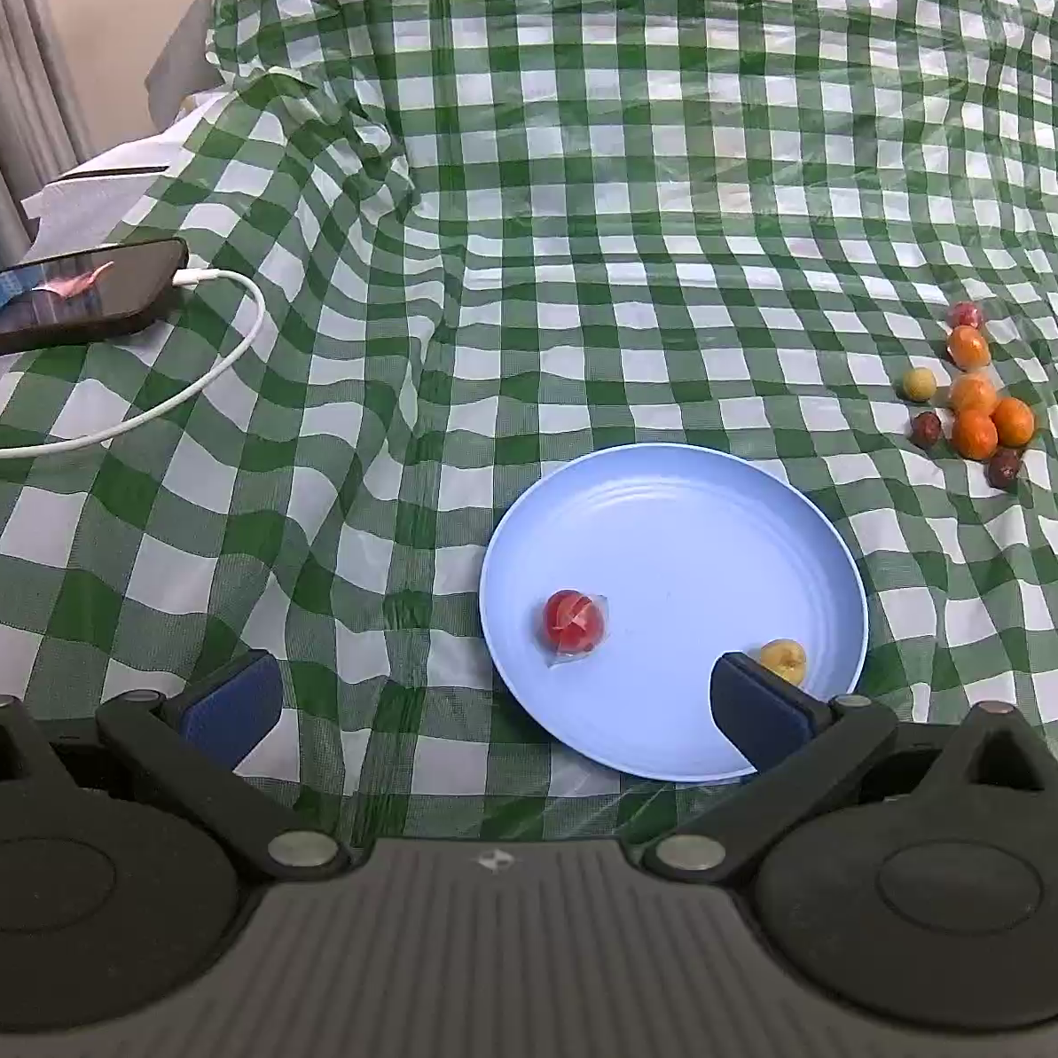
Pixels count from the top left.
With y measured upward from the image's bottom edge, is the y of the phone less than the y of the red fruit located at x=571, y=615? no
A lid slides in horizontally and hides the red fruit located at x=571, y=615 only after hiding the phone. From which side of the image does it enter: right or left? left
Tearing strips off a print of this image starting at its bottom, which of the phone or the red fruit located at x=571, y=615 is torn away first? the red fruit
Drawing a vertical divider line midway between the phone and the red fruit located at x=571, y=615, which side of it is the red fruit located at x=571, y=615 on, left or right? right
